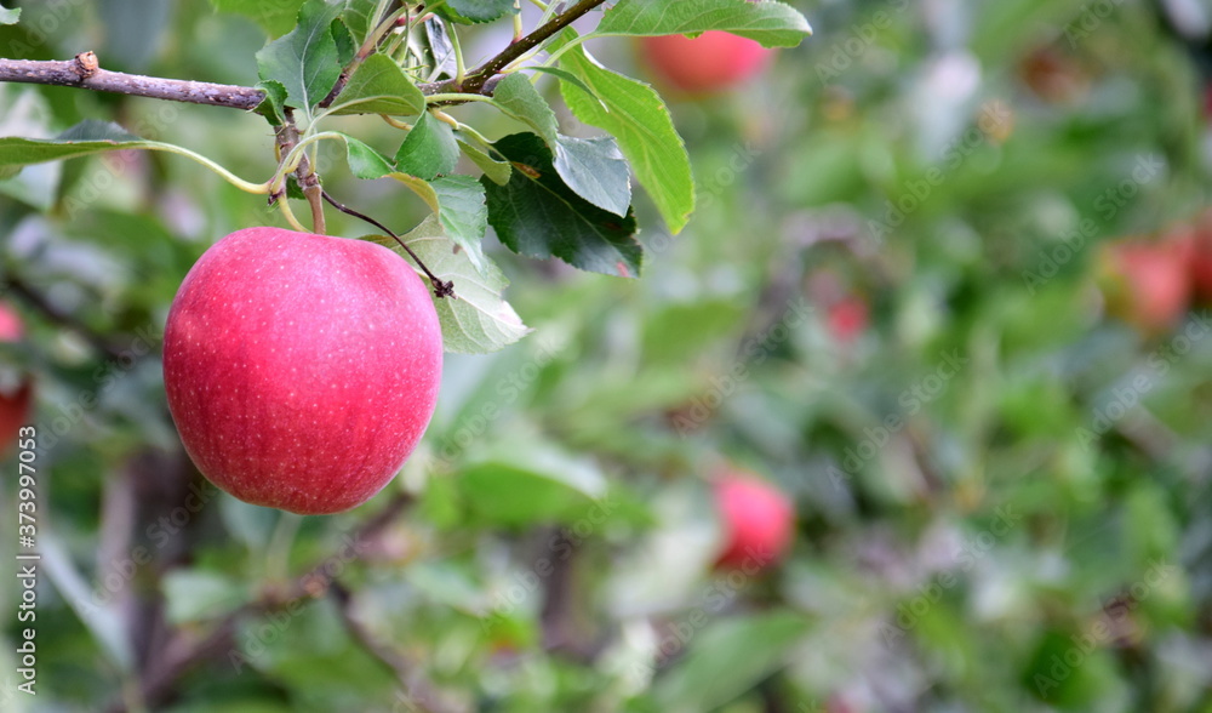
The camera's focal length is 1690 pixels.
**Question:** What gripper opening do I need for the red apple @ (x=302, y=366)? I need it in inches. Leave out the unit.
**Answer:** 3.0

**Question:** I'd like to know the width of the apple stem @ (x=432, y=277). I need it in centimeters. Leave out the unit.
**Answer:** 0.2

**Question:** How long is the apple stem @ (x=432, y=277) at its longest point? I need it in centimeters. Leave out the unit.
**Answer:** 4.7

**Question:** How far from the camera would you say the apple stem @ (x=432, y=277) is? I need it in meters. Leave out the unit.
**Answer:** 0.465

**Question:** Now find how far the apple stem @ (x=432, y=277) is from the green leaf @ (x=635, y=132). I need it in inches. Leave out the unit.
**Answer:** 2.7

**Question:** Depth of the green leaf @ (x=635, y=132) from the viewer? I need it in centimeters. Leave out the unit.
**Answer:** 47.1

